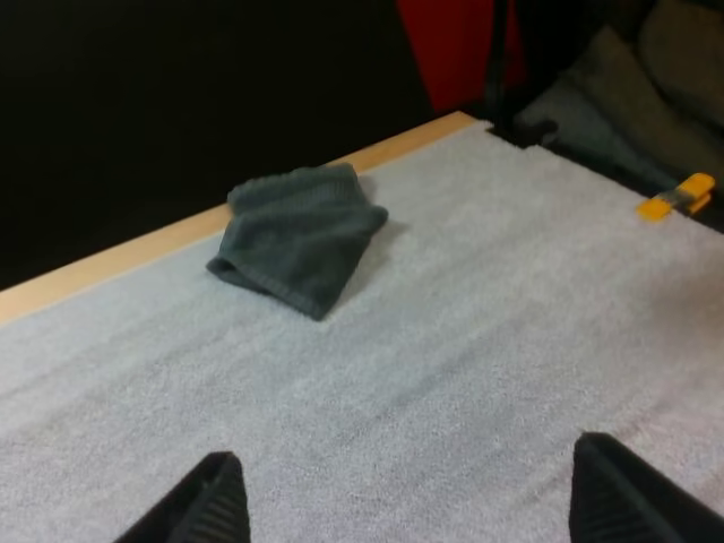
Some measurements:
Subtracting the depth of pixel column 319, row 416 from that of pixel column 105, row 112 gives 9.4 inches.
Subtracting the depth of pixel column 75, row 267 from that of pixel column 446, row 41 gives 15.6 inches.
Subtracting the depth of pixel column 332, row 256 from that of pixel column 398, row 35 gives 12.8 inches.
